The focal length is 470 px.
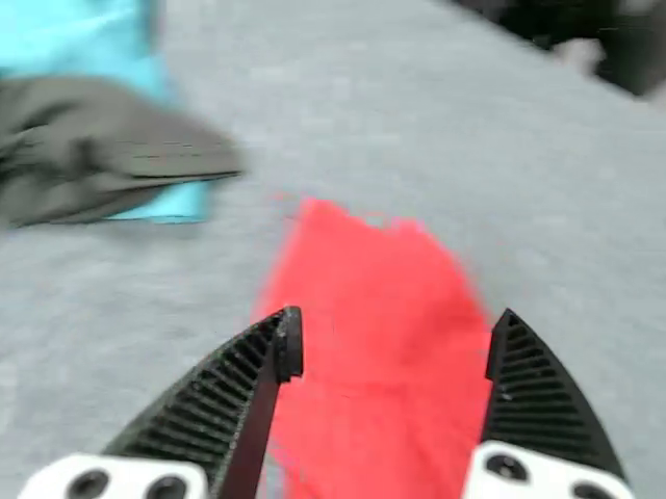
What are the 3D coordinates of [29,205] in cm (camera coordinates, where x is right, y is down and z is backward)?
(-16.1, -2.1, -26.3)

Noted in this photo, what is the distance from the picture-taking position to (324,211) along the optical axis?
0.30 metres

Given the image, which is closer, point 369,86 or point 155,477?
point 155,477

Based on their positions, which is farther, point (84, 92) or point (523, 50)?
point (523, 50)

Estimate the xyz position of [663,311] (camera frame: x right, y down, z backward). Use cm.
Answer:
(23.8, 4.7, -32.9)

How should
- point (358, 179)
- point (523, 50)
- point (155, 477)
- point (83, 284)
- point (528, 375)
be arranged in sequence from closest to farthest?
point (155, 477)
point (528, 375)
point (83, 284)
point (358, 179)
point (523, 50)

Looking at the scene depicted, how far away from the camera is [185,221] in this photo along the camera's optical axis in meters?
0.28

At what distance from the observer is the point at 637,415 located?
30.5 centimetres

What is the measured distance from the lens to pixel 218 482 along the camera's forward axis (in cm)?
7.3

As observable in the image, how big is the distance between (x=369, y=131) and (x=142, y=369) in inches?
8.02

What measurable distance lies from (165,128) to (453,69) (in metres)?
0.21

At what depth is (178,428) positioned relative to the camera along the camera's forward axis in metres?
0.09

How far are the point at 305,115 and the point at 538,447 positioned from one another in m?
0.27

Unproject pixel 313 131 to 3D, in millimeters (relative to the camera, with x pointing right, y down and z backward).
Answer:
(-5, -74, -311)

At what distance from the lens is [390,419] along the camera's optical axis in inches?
10.50

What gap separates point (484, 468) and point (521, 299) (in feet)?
0.85

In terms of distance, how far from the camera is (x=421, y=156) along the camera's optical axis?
0.32m

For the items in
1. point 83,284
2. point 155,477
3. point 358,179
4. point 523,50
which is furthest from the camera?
point 523,50

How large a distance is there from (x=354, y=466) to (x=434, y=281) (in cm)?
11.7

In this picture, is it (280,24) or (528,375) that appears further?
(280,24)

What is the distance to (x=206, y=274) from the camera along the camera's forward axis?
272mm

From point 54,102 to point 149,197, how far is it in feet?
0.26

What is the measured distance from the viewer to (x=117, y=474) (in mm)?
72
